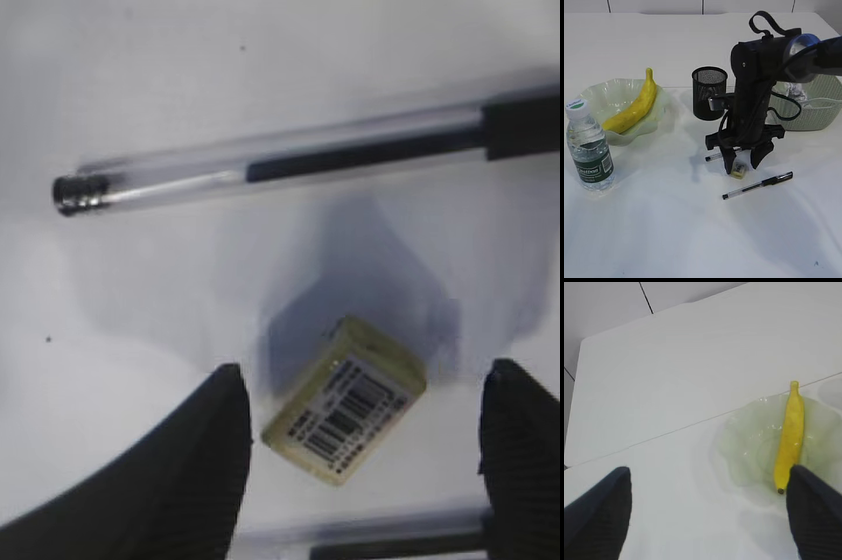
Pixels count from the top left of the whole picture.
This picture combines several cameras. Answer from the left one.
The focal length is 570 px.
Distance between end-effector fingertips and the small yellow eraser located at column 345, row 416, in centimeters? My estimate: 0.9 cm.
